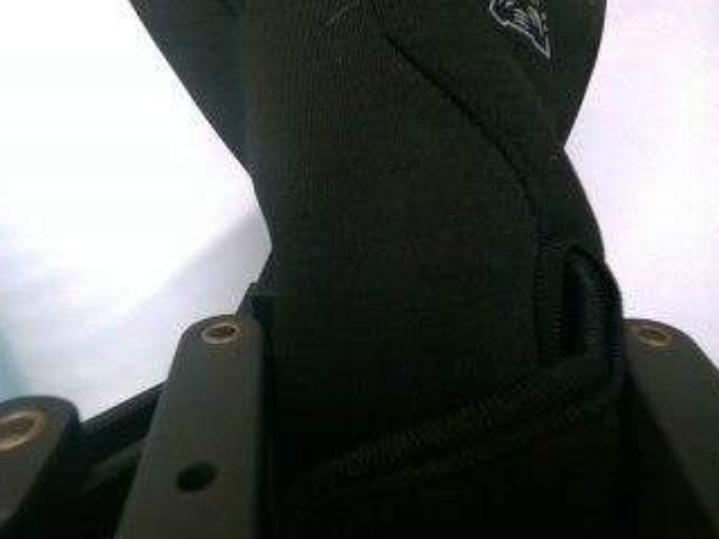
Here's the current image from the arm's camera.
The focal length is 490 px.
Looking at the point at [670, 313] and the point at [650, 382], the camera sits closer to the point at [650, 382].
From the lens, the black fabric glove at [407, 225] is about 7.2 centimeters away.
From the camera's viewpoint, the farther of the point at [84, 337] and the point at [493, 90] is the point at [84, 337].
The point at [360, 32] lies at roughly 7.9 centimeters from the camera.
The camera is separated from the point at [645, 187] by 18.7 centimeters.
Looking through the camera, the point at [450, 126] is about 7.5 centimeters away.
